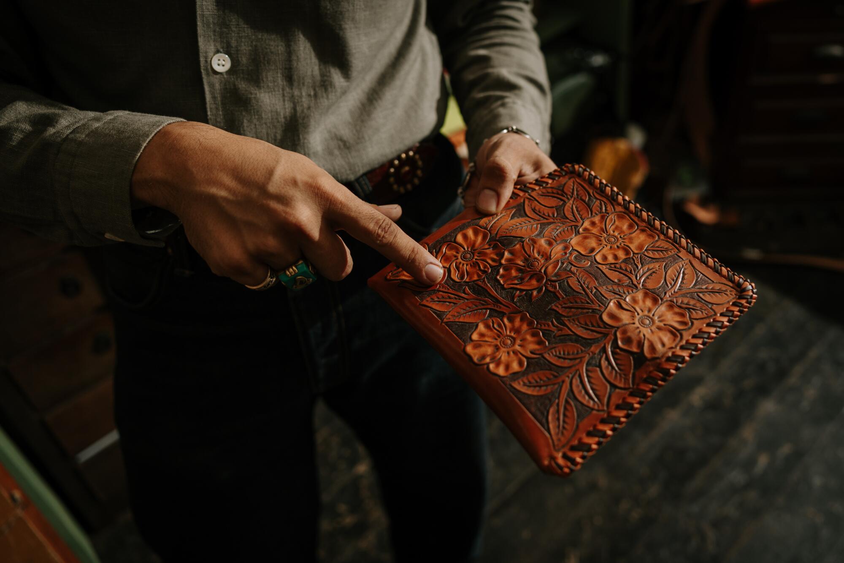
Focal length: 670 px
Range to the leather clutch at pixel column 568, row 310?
about 36.1 centimetres

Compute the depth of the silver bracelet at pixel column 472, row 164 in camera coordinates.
about 42.5 centimetres

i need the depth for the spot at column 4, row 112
about 33.4 centimetres

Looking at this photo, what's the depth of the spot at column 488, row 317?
about 36.5 centimetres

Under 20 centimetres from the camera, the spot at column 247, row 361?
no

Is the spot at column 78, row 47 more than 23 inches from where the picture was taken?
no

